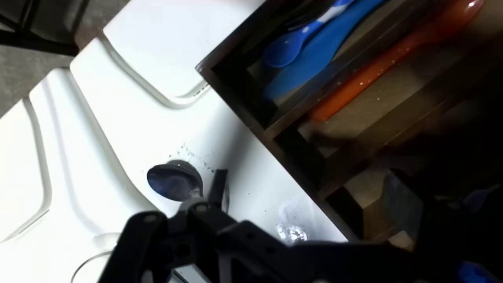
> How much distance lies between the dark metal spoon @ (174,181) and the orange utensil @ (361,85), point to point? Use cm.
18.9
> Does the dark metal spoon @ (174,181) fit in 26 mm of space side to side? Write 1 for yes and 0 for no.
0
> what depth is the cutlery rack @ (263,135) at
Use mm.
222
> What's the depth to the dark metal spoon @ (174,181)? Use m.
0.272
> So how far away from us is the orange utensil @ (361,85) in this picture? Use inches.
9.7
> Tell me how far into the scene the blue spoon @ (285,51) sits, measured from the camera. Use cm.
23.2
